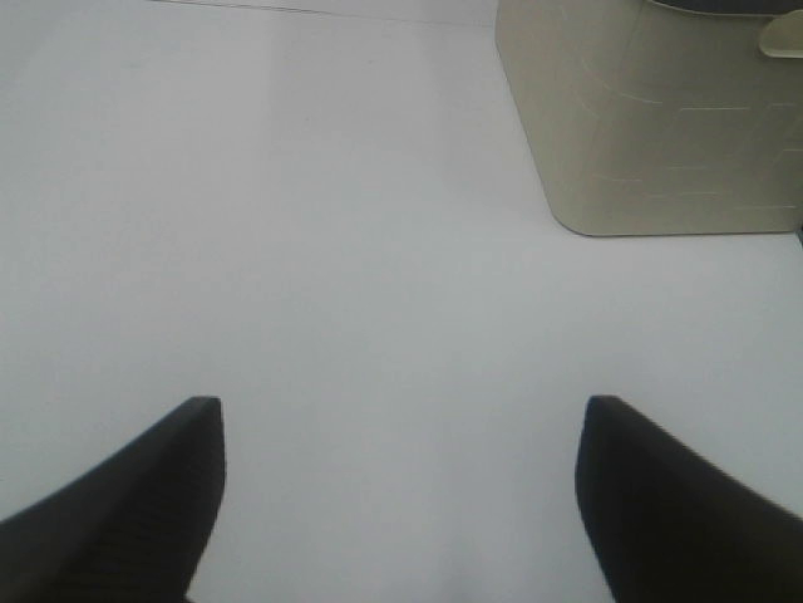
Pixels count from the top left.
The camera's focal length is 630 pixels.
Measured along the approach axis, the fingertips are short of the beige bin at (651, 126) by 29.5 cm.
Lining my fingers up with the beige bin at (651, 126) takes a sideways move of 16.1 cm right.
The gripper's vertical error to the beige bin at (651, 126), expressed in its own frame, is 2.1 cm up.
